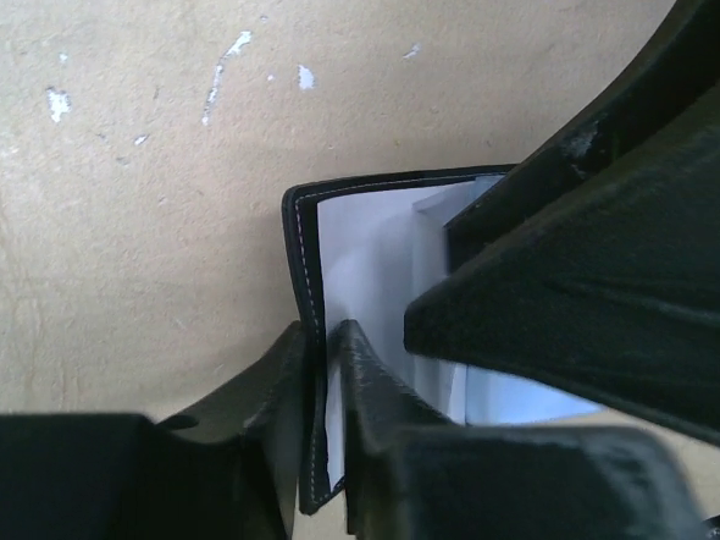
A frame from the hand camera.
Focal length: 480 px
<question>How far apart are the jaw tips and the half-open card holder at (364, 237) (meters)? Number only.</question>
<answer>0.032</answer>
